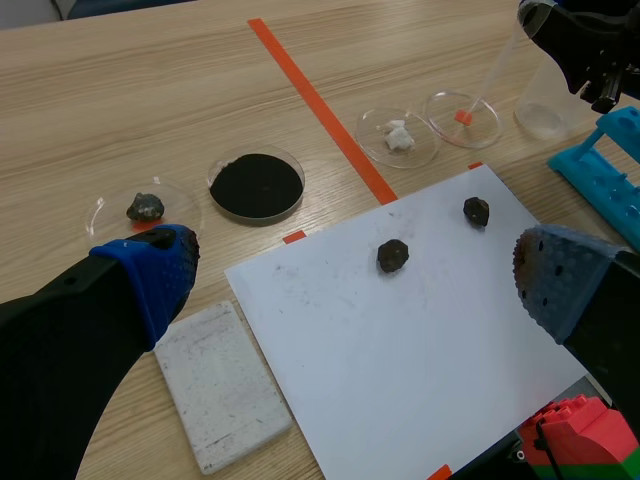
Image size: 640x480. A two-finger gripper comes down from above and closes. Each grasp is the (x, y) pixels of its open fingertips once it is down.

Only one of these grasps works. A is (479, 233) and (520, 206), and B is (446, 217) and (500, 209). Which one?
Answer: B

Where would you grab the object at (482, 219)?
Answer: [[454, 215], [493, 213]]

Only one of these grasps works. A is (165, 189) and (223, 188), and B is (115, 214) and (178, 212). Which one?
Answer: B

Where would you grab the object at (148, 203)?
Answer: [[110, 215], [183, 210]]

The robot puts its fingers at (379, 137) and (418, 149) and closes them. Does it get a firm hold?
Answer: Yes

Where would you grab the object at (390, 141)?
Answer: [[374, 140], [418, 137]]

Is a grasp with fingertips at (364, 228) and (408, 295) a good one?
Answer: Yes

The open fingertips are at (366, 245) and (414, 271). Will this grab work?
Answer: Yes

